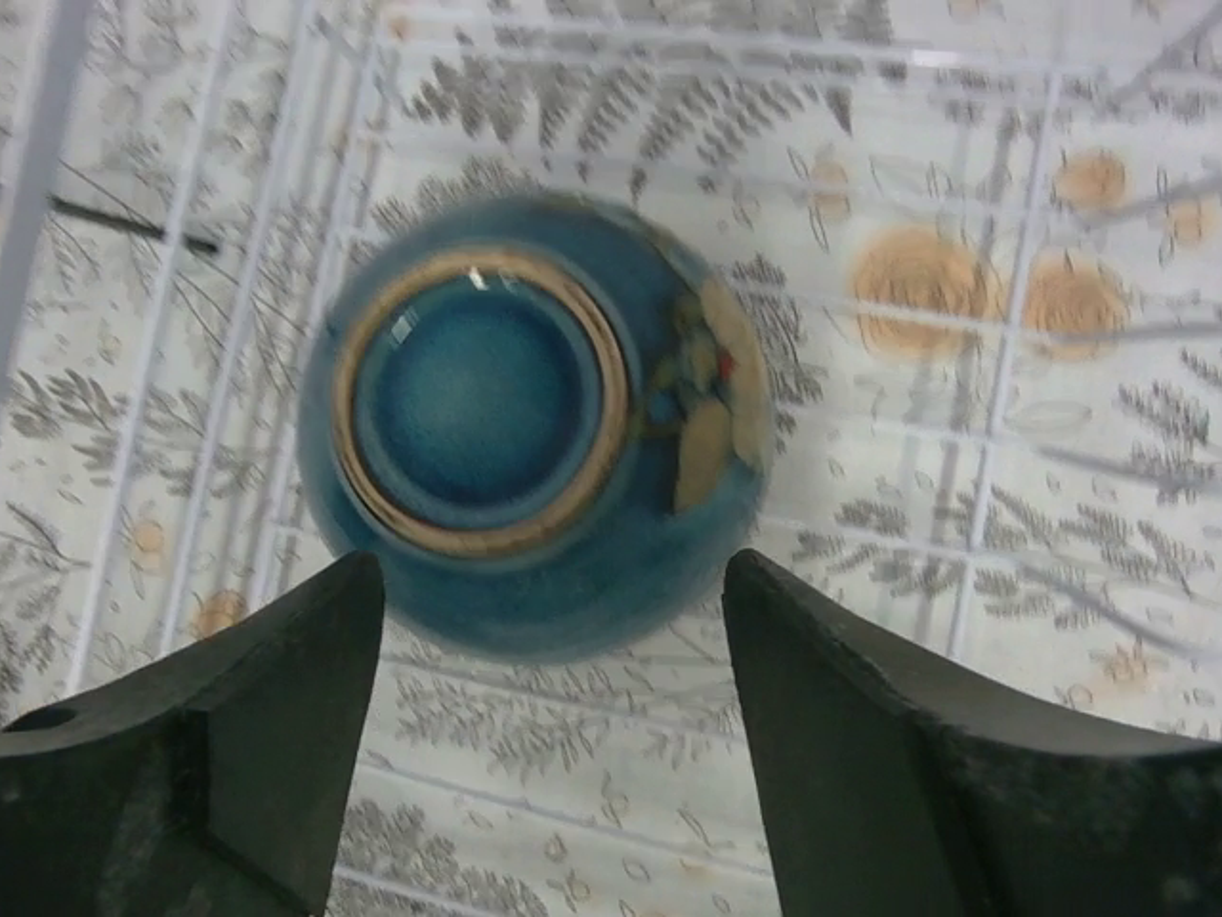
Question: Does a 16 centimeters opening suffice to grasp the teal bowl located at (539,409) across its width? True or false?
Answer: True.

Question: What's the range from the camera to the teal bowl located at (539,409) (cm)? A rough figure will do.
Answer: Around 16 centimeters.

